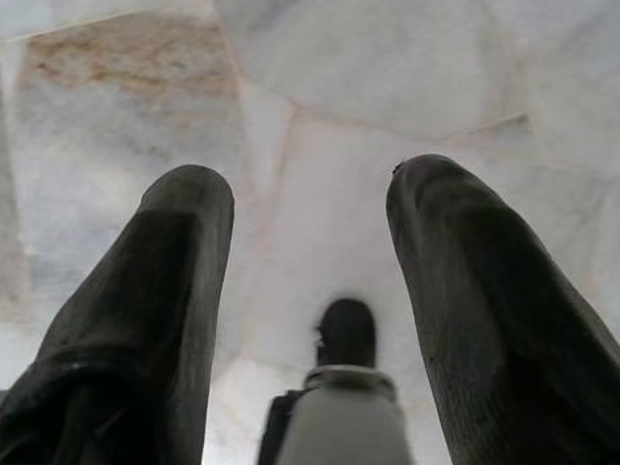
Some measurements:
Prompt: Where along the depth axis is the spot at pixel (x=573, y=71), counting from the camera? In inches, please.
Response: That's 24.8 in.

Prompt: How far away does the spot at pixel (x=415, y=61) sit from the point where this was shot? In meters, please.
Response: 0.642 m, roughly.

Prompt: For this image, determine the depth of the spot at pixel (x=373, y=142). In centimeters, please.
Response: It's 64.2 cm away.

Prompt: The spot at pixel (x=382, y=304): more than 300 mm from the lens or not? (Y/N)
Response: Y.

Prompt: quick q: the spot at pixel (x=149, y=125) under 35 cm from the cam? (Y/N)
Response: N.

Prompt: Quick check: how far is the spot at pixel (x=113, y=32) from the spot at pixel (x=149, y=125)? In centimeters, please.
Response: That's roughly 13.0 cm.

